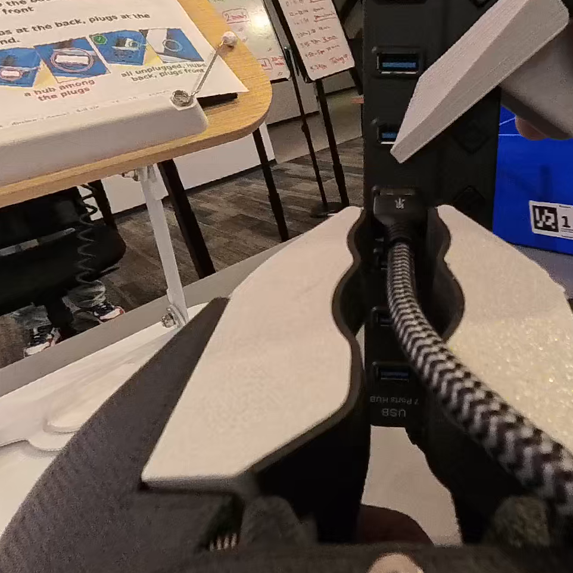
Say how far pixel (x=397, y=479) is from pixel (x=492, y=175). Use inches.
6.0 inches

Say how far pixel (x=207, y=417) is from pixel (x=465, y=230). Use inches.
2.7 inches

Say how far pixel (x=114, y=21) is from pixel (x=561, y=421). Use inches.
13.6 inches

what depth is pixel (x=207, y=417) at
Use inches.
3.0 inches

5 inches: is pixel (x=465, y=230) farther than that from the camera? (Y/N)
N

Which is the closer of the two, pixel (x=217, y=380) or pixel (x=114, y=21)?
pixel (x=217, y=380)

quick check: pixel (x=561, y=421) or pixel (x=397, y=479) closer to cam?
pixel (x=561, y=421)

